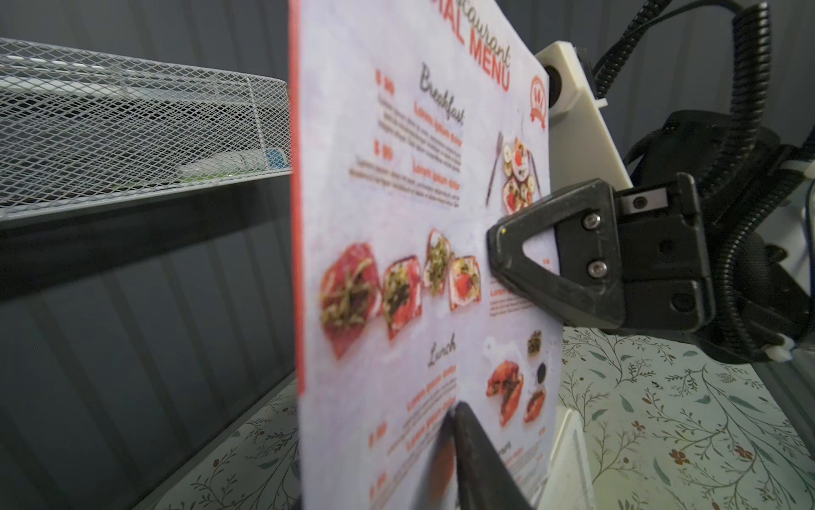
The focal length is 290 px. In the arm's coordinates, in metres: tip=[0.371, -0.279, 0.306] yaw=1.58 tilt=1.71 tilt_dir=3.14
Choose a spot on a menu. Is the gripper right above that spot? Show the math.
Menu: at (420, 83)
Going straight down, the gripper lands at: (407, 416)
Gap right in the picture ≈ 0.013 m
Gap up in the picture ≈ 0.010 m
Picture right, in the arm's axes = (cos(yaw), sin(yaw)) = (cos(1.58), sin(1.58)) = (-0.009, 1.000)
Picture up, in the arm's axes = (-sin(yaw), cos(yaw)) = (-1.000, -0.009)
Move = gap right * picture right + gap up * picture up = 0.013 * (-0.009, 1.000) + 0.010 * (-1.000, -0.009) = (-0.010, 0.013) m
New position = tip + move = (0.371, -0.279) + (-0.010, 0.013) = (0.361, -0.266) m
Length of the move = sqrt((-0.010)^2 + 0.013^2) = 0.016 m
Lined up (within 0.02 m)? 0.016 < 0.02, so yes
